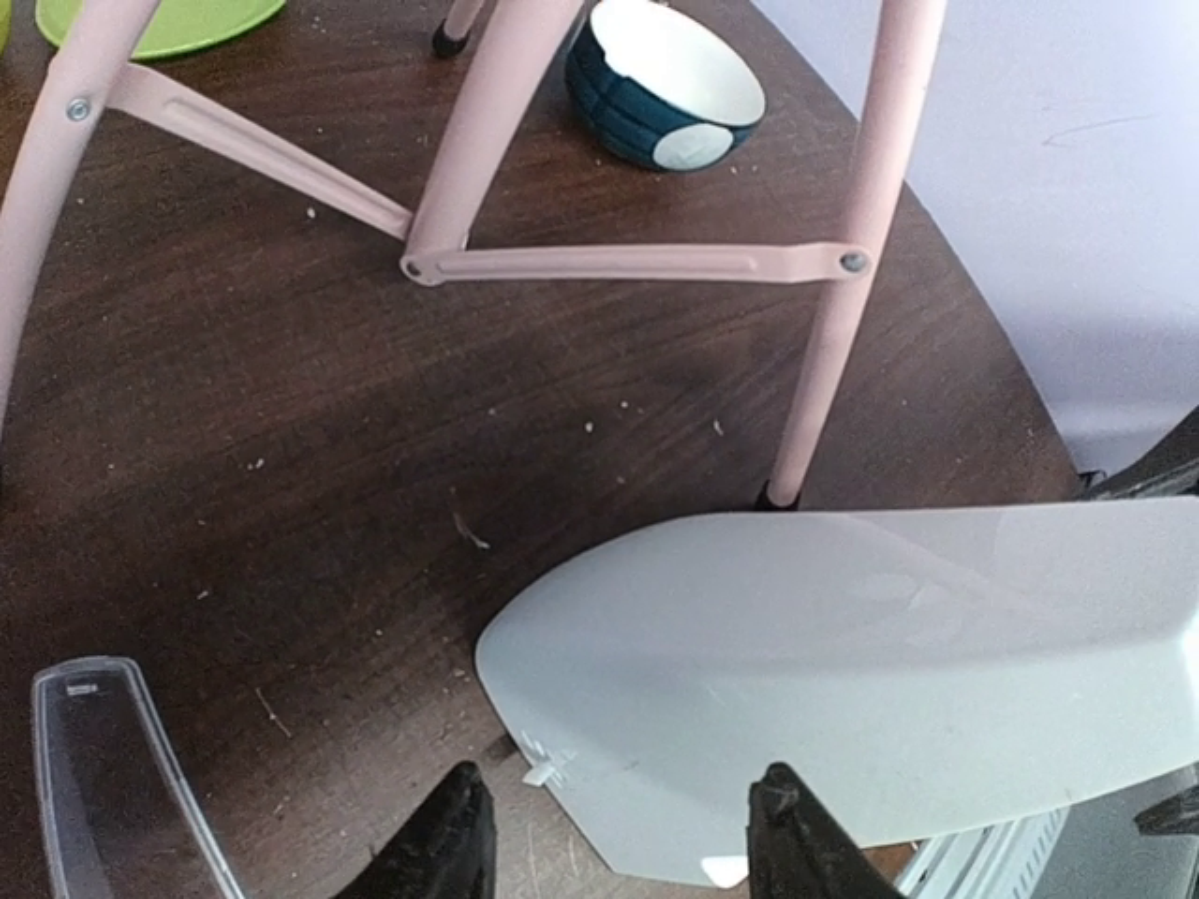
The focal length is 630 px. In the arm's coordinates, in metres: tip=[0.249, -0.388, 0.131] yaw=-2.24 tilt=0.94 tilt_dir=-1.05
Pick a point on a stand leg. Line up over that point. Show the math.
Stand leg: at (909, 27)
Where the gripper would land: (458, 758)
Gap right in the picture ≈ 0.026 m
Gap up in the picture ≈ 0.130 m
Picture right, in the arm's axes = (cos(yaw), sin(yaw)) = (cos(-2.24), sin(-2.24)) = (-0.620, -0.784)
Picture up, in the arm's axes = (-sin(yaw), cos(yaw)) = (0.784, -0.620)
Move = gap right × picture right + gap up × picture up = 0.026 × (-0.620, -0.784) + 0.130 × (0.784, -0.620) = (0.086, -0.101) m
Goal = tip + move = (0.249, -0.388) + (0.086, -0.101) = (0.335, -0.489) m
Length of the move = √(0.086² + (-0.101)²) = 0.133 m
Lined up before the move (within 0.02 m)? 0.133 ≥ 0.02, so no
